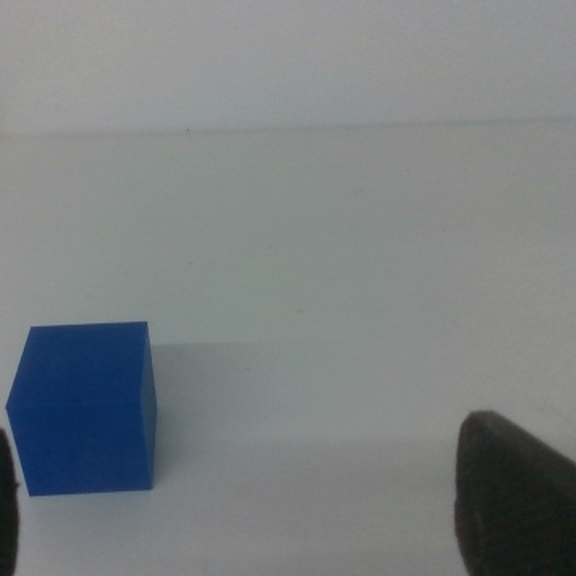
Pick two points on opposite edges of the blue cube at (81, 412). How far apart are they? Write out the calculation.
Actual size ≈ 6.8 cm
Edge pixels: (77, 326), (85, 493)
Size in pixels = √((85 − 77)² + (493 − 326)²) = 167 px
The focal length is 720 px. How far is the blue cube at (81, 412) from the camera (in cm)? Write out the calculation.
Depth = focal length × actual size ÷ size in pixels = 720 × 6.8 ÷ 167 = 29.3 cm
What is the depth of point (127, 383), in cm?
27.5
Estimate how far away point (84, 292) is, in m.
0.422
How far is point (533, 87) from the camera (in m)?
0.597
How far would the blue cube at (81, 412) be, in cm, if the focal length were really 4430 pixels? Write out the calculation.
Depth = focal length × actual size ÷ size in pixels = 4430 × 6.8 ÷ 167 = 180.4 cm
